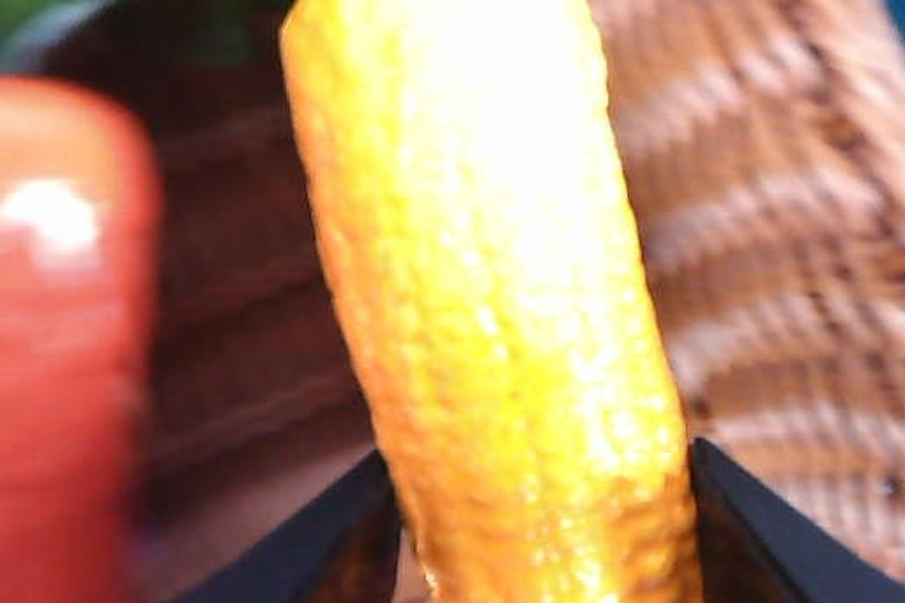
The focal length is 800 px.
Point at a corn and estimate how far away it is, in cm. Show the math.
Position in the image: (492, 322)
Endpoints: (351, 353), (646, 288)
Span in the image = √((646 − 351)² + (353 − 288)²) = 302 px
True span ≈ 3.9 cm
Depth = focal length × true span / span in the image = 800 × 3.9 / 302 = 10.3 cm
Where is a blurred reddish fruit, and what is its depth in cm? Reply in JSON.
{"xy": [50, 375], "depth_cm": 9.8}
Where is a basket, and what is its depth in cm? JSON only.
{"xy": [801, 251], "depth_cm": 13.1}
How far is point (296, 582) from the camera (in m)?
0.08
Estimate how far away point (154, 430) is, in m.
0.13
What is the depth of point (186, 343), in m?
0.14
